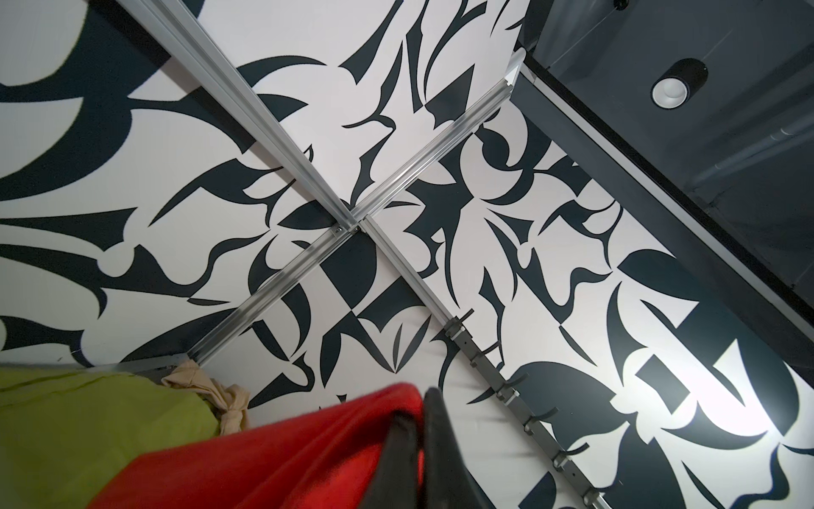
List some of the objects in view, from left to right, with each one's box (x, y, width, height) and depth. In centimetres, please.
- beige knotted cloth: [162, 359, 88, 77]; 49.1 cm
- black cylindrical ceiling light: [651, 58, 57, 51]; 142.3 cm

